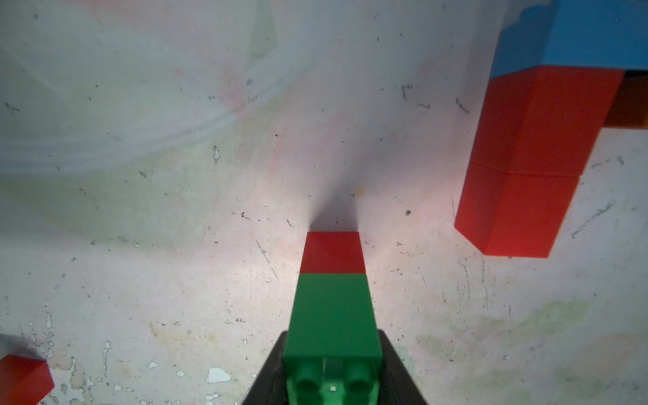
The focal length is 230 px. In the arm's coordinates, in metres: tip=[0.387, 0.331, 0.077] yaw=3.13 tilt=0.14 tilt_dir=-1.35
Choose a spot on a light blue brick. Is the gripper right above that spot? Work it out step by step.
Light blue brick: pixel (574, 38)
Going straight down, the gripper lands at: (331, 257)
Offset right in the picture: about 0.092 m
Offset up in the picture: about 0.109 m
Picture right, in the arm's axes = (cos(yaw), sin(yaw)) = (cos(3.13), sin(3.13)) = (-1.000, 0.012)
Picture up, in the arm's axes = (-sin(yaw), cos(yaw)) = (-0.012, -1.000)
Move = offset right * picture right + offset up * picture up = 0.092 * (-1.000, 0.012) + 0.109 * (-0.012, -1.000) = (-0.093, -0.108) m
New position = tip + move = (0.387, 0.331) + (-0.093, -0.108) = (0.294, 0.223) m
Length of the move = sqrt((-0.093)^2 + (-0.108)^2) = 0.143 m
Lined up (within 0.02 m)? 0.143 >= 0.02, so no
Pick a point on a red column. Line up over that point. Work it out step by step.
Red column: pixel (526, 158)
Going straight down, the gripper lands at: (331, 257)
Offset right in the picture: about 0.086 m
Offset up in the picture: about 0.067 m
Picture right, in the arm's axes = (cos(yaw), sin(yaw)) = (cos(3.13), sin(3.13)) = (-1.000, 0.012)
Picture up, in the arm's axes = (-sin(yaw), cos(yaw)) = (-0.012, -1.000)
Move = offset right * picture right + offset up * picture up = 0.086 * (-1.000, 0.012) + 0.067 * (-0.012, -1.000) = (-0.087, -0.066) m
New position = tip + move = (0.387, 0.331) + (-0.087, -0.066) = (0.300, 0.265) m
Length of the move = sqrt((-0.087)^2 + (-0.066)^2) = 0.109 m
Lined up already (within 0.02 m)? 0.109 >= 0.02, so no
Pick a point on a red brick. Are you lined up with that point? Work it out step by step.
Red brick: pixel (332, 252)
Going straight down, the gripper lands at: (331, 257)
Offset right in the picture: about 0.001 m
Offset up in the picture: about 0.019 m
Picture right, in the arm's axes = (cos(yaw), sin(yaw)) = (cos(3.13), sin(3.13)) = (-1.000, 0.012)
Picture up, in the arm's axes = (-sin(yaw), cos(yaw)) = (-0.012, -1.000)
Move = offset right * picture right + offset up * picture up = 0.001 * (-1.000, 0.012) + 0.019 * (-0.012, -1.000) = (-0.001, -0.019) m
New position = tip + move = (0.387, 0.331) + (-0.001, -0.019) = (0.386, 0.312) m
Length of the move = sqrt((-0.001)^2 + (-0.019)^2) = 0.019 m
Lined up (within 0.02 m)? 0.019 < 0.02, so yes
